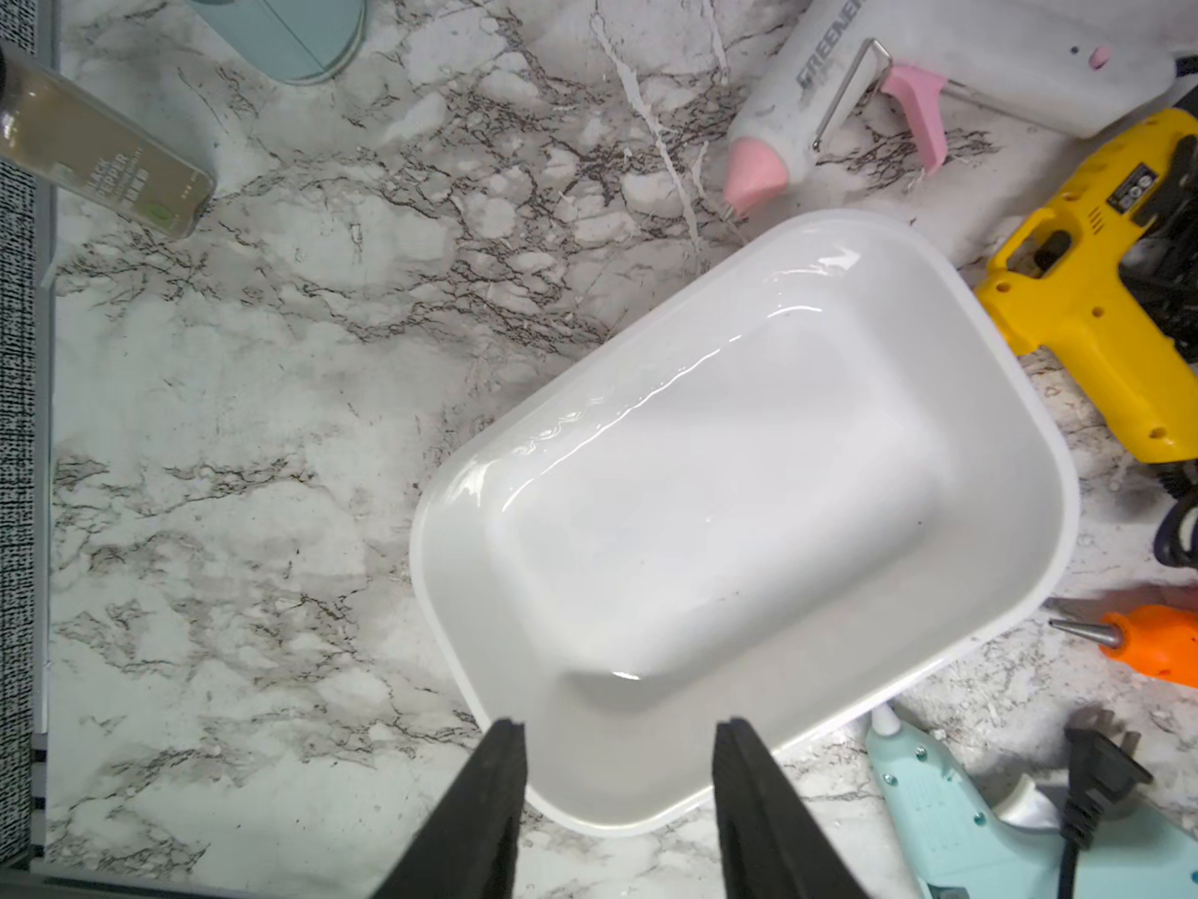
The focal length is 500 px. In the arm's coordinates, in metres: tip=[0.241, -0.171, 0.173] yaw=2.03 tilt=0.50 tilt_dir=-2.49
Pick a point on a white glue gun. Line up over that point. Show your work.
White glue gun: at (1015, 58)
Where the gripper would land: (642, 569)
Error right in the image: about 0.163 m
Error up in the image: about 0.214 m
Image right, in the arm's axes = (cos(yaw), sin(yaw)) = (cos(2.03), sin(2.03)) = (-0.443, 0.896)
Image up, in the arm's axes = (-sin(yaw), cos(yaw)) = (-0.896, -0.443)
Move = error right * image right + error up * image up = 0.163 * (-0.443, 0.896) + 0.214 * (-0.896, -0.443) = (-0.264, 0.051) m
Goal = tip + move = (0.241, -0.171) + (-0.264, 0.051) = (-0.023, -0.120) m
Length of the move = sqrt((-0.264)^2 + 0.051^2) = 0.269 m
Lined up already (within 0.02 m)? 0.269 >= 0.02, so no
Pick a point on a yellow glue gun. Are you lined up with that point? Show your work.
Yellow glue gun: at (1055, 297)
Where the gripper would land: (642, 569)
Error right in the image: about 0.172 m
Error up in the image: about 0.113 m
Image right, in the arm's axes = (cos(yaw), sin(yaw)) = (cos(2.03), sin(2.03)) = (-0.443, 0.896)
Image up, in the arm's axes = (-sin(yaw), cos(yaw)) = (-0.896, -0.443)
Move = error right * image right + error up * image up = 0.172 * (-0.443, 0.896) + 0.113 * (-0.896, -0.443) = (-0.177, 0.104) m
Goal = tip + move = (0.241, -0.171) + (-0.177, 0.104) = (0.064, -0.067) m
Length of the move = sqrt((-0.177)^2 + 0.104^2) = 0.205 m
Lined up (within 0.02 m)? 0.205 >= 0.02, so no
